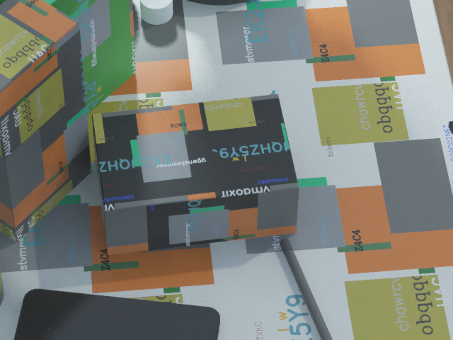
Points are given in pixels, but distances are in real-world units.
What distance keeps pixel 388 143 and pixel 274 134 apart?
0.128 meters

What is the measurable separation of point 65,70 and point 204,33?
0.845 ft

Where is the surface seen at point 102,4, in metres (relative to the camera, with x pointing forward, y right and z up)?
(1.501, -0.104, 0.139)

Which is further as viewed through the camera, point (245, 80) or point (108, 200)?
point (245, 80)

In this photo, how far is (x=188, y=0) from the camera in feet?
5.449

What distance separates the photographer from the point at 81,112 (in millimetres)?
1470

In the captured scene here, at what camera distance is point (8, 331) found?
56.62 inches

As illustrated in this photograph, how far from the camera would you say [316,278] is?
147.3cm

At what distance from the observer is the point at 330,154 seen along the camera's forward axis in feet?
5.099

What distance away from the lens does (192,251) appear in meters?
1.489

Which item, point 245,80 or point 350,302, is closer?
point 350,302

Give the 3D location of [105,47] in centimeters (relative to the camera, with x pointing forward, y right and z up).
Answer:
(154.2, -10.5, 10.6)

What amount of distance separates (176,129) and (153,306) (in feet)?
0.498

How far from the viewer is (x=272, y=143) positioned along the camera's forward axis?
4.856 ft

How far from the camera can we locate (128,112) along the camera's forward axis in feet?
4.919

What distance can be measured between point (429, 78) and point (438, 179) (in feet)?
0.377

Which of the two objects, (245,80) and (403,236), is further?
(245,80)
